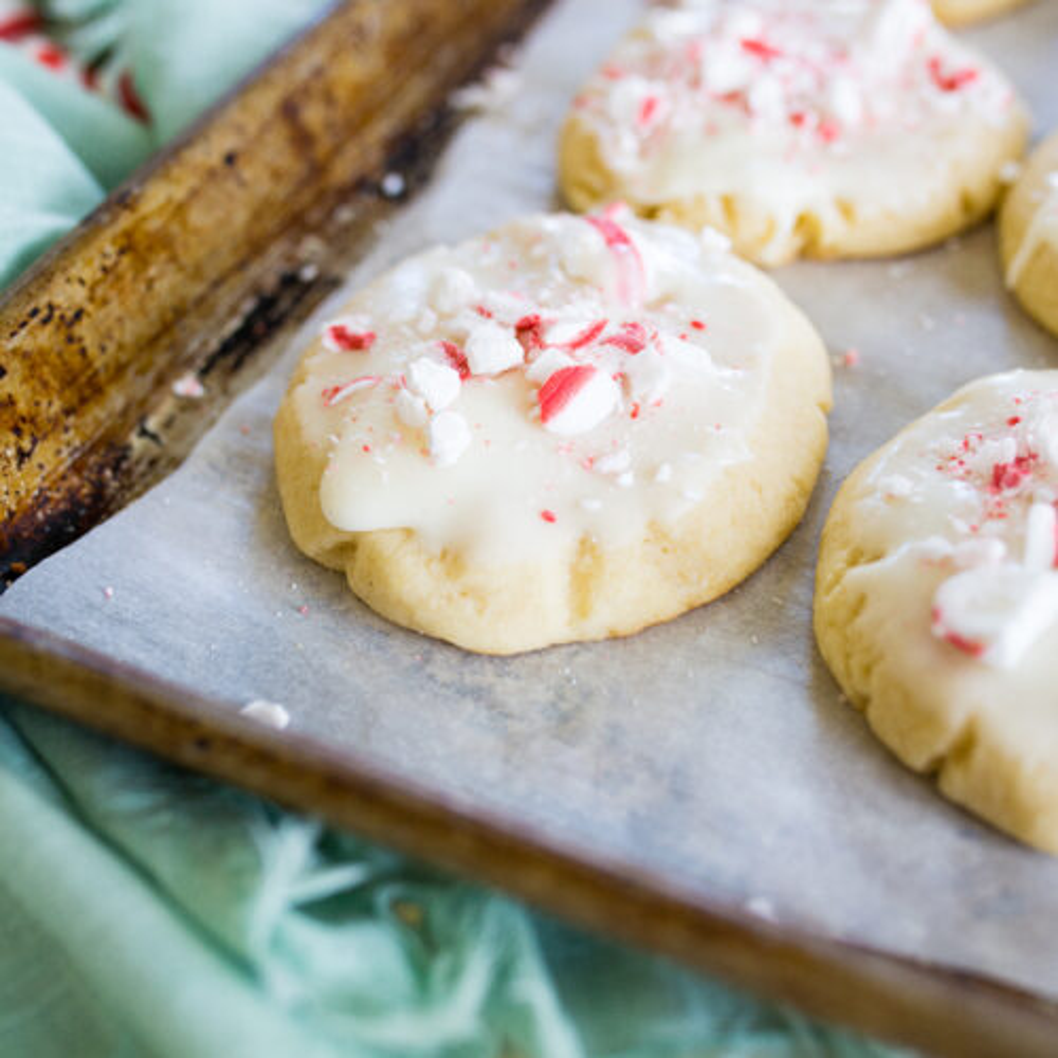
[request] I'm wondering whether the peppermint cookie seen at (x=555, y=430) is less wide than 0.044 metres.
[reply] Nope
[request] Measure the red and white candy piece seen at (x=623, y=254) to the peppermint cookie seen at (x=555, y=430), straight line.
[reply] roughly 0.027 metres
